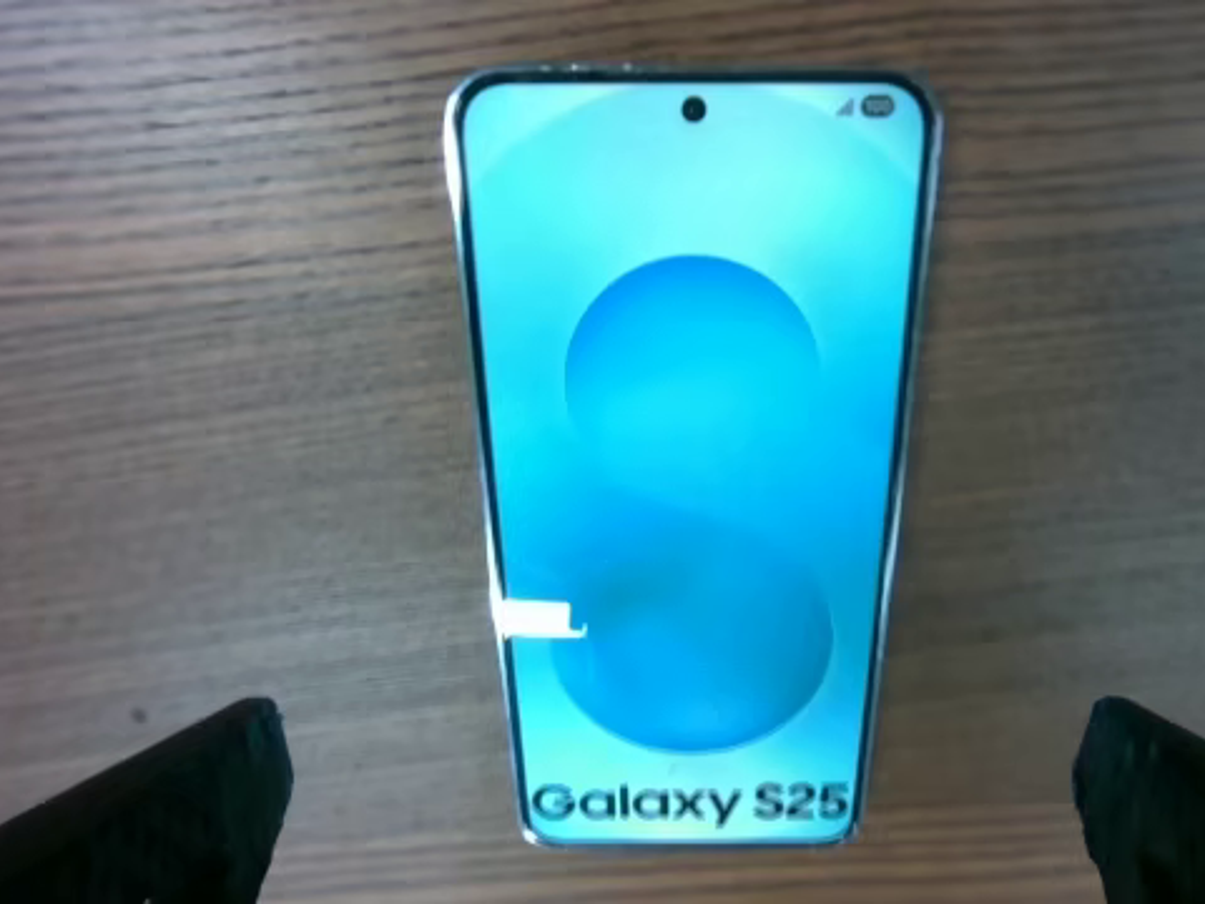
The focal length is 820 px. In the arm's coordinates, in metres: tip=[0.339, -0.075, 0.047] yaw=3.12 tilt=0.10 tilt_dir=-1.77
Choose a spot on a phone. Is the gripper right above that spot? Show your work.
Phone: at (689, 453)
Where the gripper would land: (679, 531)
Offset right in the image ≈ 0.001 m
Offset up in the image ≈ 0.015 m
Image right, in the arm's axes = (cos(yaw), sin(yaw)) = (cos(3.12), sin(3.12)) = (-1.000, 0.022)
Image up, in the arm's axes = (-sin(yaw), cos(yaw)) = (-0.022, -1.000)
Move = offset right × image right + offset up × image up = 0.001 × (-1.000, 0.022) + 0.015 × (-0.022, -1.000) = (-0.001, -0.015) m
New position = tip + move = (0.339, -0.075) + (-0.001, -0.015) = (0.338, -0.090) m
Distance to move = √((-0.001)² + (-0.015)²) = 0.015 m
Lined up (within 0.02 m)? 0.015 < 0.02, so yes
